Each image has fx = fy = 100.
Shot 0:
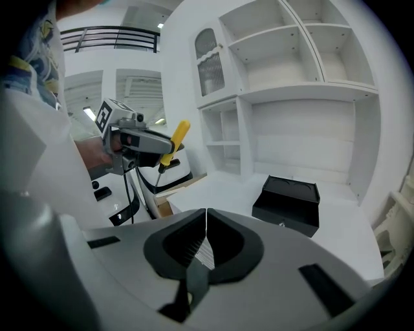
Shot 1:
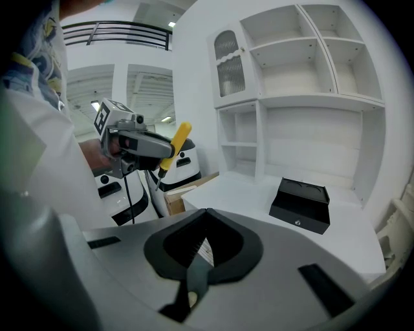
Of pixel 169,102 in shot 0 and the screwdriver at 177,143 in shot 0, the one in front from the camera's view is the screwdriver at 177,143 in shot 0.
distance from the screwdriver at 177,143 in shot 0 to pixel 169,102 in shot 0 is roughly 155.7 centimeters
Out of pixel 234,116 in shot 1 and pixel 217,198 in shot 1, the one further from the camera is pixel 234,116 in shot 1.
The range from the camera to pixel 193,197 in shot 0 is 51.3 centimeters.
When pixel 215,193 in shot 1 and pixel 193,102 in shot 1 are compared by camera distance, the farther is pixel 193,102 in shot 1.
